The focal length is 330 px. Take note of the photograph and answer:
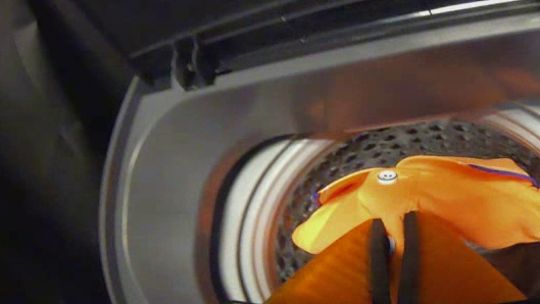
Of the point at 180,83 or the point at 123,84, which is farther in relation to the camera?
the point at 123,84

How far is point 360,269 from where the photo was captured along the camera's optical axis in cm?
10.6

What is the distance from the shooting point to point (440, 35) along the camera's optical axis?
12.4cm

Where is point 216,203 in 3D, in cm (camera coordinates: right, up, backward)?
(-4.3, -4.5, -25.4)

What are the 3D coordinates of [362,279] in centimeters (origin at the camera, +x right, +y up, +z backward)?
(2.6, -4.9, -10.0)

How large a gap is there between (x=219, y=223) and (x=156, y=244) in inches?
2.26

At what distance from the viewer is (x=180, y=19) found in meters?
0.186

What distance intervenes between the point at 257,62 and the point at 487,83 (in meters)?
0.129

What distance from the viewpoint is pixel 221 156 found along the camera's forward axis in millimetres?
242

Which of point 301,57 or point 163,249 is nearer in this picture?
point 301,57

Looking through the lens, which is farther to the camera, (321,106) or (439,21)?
(321,106)

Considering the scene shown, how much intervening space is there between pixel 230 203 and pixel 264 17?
0.510 feet

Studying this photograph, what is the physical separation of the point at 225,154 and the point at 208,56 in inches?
3.11

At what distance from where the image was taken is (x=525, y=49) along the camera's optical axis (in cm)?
11.0

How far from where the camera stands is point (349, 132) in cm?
21.2

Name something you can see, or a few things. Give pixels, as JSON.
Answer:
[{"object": "washing machine drum", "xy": [436, 142]}, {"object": "orange garment", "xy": [445, 198]}]

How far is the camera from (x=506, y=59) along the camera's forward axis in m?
0.119

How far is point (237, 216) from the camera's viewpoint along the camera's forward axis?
0.824ft
